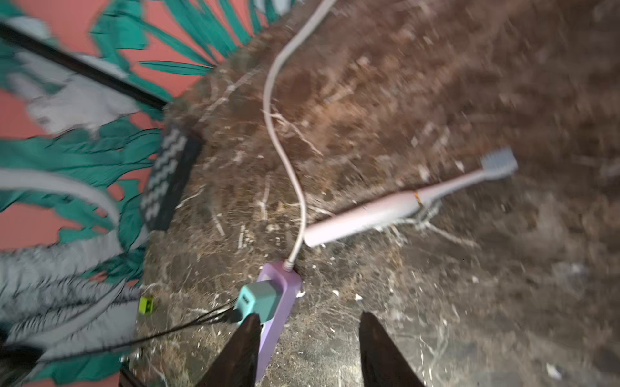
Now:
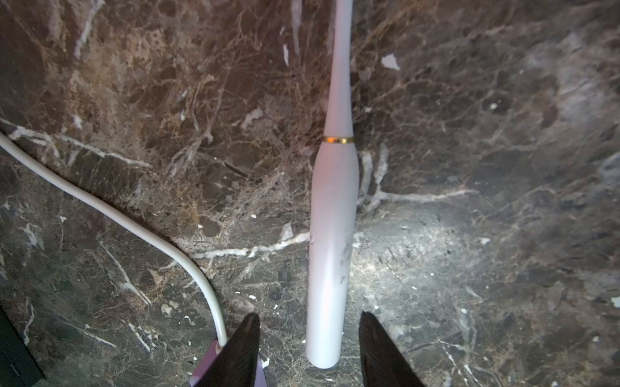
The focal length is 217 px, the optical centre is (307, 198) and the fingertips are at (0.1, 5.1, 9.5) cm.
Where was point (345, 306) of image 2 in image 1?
[372, 279]
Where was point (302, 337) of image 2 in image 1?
[334, 288]
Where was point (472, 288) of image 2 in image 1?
[455, 308]
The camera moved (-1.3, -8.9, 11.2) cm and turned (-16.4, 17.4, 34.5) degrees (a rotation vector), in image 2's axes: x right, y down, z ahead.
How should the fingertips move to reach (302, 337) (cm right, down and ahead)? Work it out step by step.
Same point in image 1: (334, 288)
Lens distortion: small
Without the rotation = (334, 288) rotated by (16.4, -17.4, -34.5) degrees = (297, 214)
Parallax in y = 214 - 337 = -123 px
Pixels from centre = 214 - 198 = 16 px
Depth = (focal length * move down - pixels from centre * move ahead) / parallax = (217 * (-8.9) - 16 * 11.2) / (-123) = (-1931.3 - 179.2) / (-123) = -2110.5 / (-123) = 17.2 cm
Right of the camera: about -0.4 cm
Down from the camera: about 10.3 cm
From the fingertips = (right, down, depth) - fingertips = (-0.4, 10.3, 17.2) - (0.1, 5.1, 9.5) = (-0.5, 5.2, 7.7) cm
Between the fingers? no
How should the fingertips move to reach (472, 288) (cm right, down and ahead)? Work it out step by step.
Same point in image 1: (455, 308)
Lens distortion: small
Without the rotation = (455, 308) rotated by (16.4, -17.4, -34.5) degrees = (383, 167)
Parallax in y = 167 - 288 = -121 px
Pixels from centre = 167 - 198 = -31 px
Depth = (focal length * move down - pixels from centre * move ahead) / parallax = (217 * (-8.9) - (-31) * 11.2) / (-121) = (-1931.3 - (-347.2)) / (-121) = -1584.1 / (-121) = 13.1 cm
Right of the camera: about 10.0 cm
Down from the camera: about 5.1 cm
From the fingertips = (right, down, depth) - fingertips = (10.0, 5.1, 13.1) - (0.1, 5.1, 9.5) = (9.9, 0.0, 3.6) cm
Between the fingers? no
